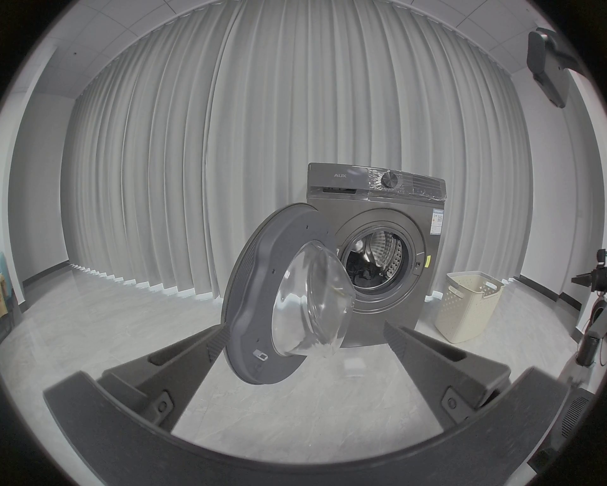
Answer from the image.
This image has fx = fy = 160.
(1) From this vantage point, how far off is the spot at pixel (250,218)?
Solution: About 0.97 m
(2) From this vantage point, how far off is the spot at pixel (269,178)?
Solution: About 0.91 m
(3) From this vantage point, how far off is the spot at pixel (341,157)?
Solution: About 0.92 m
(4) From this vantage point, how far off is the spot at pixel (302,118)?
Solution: About 0.87 m
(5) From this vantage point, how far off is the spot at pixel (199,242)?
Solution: About 1.03 m
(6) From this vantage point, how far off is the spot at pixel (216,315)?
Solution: About 0.94 m
